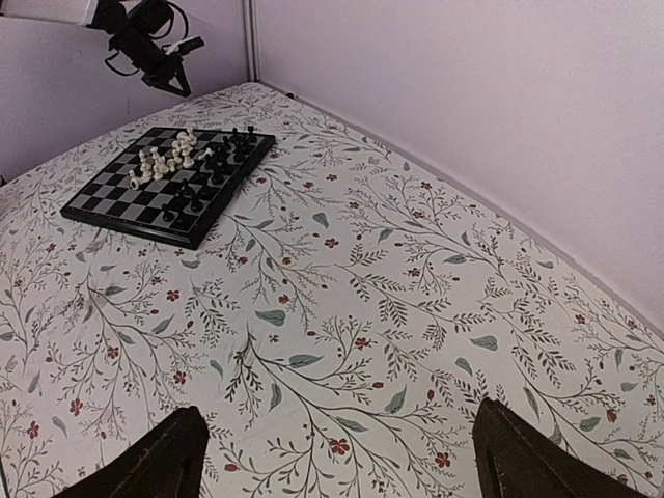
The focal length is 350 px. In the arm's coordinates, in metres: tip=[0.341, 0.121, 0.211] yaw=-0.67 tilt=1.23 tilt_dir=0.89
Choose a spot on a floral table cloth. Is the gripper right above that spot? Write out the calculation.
Floral table cloth: pixel (339, 326)
Spot straight below the gripper: (327, 491)
Offset right in the picture ≈ 0.012 m
Offset up in the picture ≈ 0.163 m
Picture right, in the arm's axes = (cos(yaw), sin(yaw)) = (cos(-0.67), sin(-0.67)) = (0.784, -0.621)
Picture up, in the arm's axes = (-sin(yaw), cos(yaw)) = (0.621, 0.784)
Move = offset right * picture right + offset up * picture up = 0.012 * (0.784, -0.621) + 0.163 * (0.621, 0.784) = (0.111, 0.120) m
New position = tip + move = (0.341, 0.121) + (0.111, 0.120) = (0.452, 0.241) m
Distance to move = sqrt(0.111^2 + 0.120^2) = 0.163 m
Lined up (within 0.02 m)? 0.163 >= 0.02, so no
